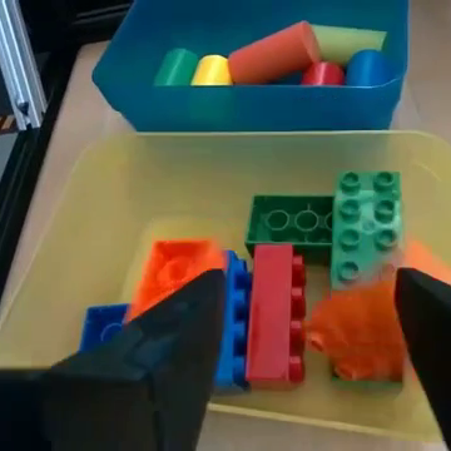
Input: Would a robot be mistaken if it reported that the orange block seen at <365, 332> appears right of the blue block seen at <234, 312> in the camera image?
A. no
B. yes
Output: A
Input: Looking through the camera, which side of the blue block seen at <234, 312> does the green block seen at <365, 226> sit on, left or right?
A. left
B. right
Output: B
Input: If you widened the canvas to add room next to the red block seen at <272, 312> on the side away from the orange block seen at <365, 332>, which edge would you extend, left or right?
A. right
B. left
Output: B
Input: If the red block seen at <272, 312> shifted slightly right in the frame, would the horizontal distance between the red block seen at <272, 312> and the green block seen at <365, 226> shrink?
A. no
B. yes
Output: B
